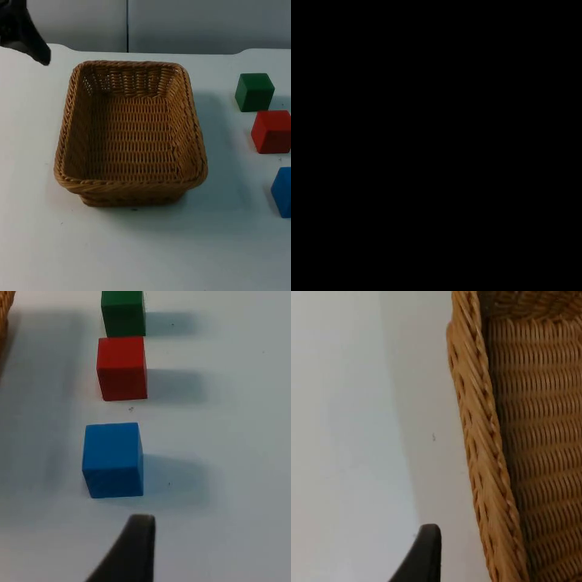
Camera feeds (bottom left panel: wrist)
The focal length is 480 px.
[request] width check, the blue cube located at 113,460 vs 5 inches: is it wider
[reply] No
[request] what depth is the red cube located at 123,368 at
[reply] That's 19.4 inches.
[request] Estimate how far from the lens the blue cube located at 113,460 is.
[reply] The depth is 16.3 inches.
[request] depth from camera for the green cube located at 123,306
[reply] About 22.3 inches.
